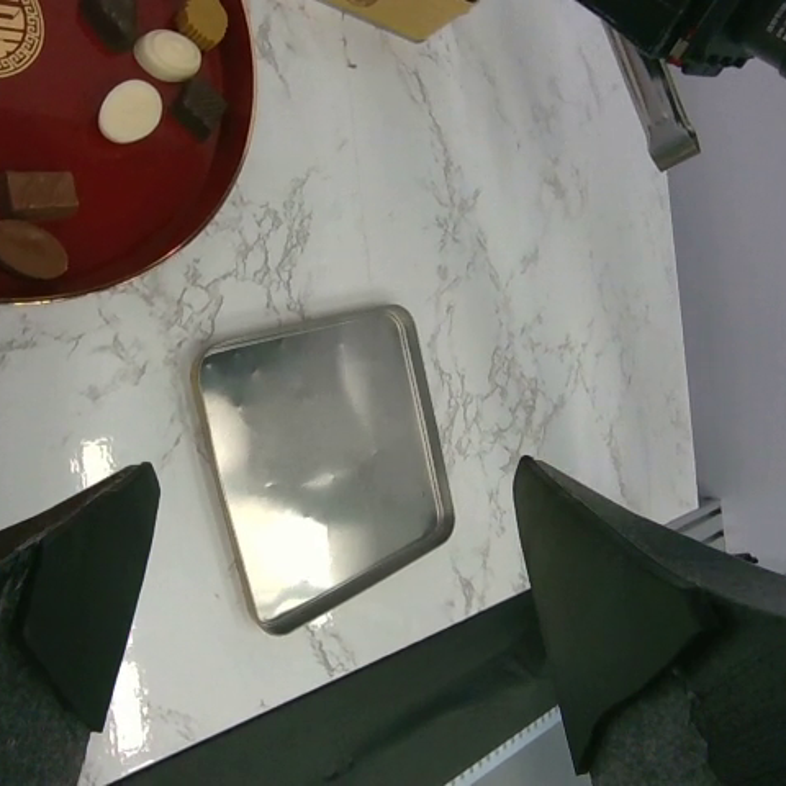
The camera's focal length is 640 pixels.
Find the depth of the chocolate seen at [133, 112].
34.2cm
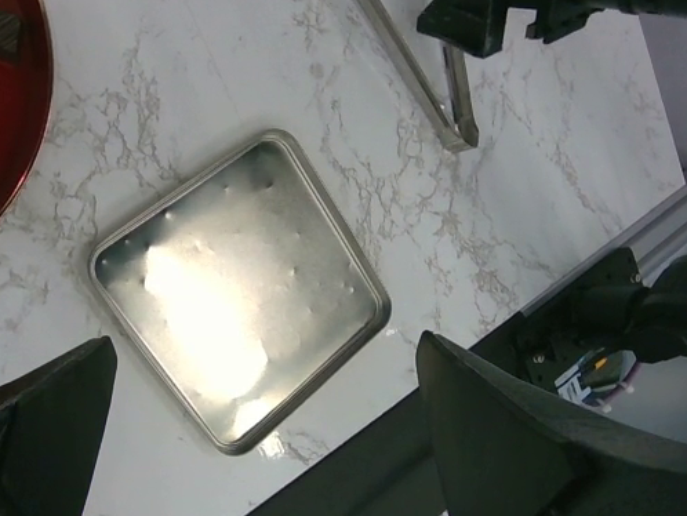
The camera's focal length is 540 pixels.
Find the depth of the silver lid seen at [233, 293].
40.3cm
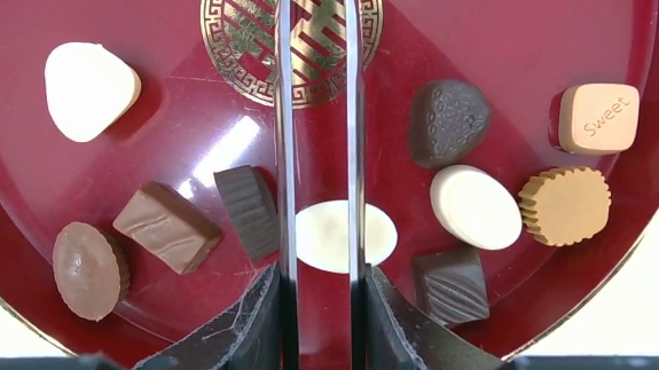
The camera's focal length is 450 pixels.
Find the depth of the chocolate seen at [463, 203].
16.6cm
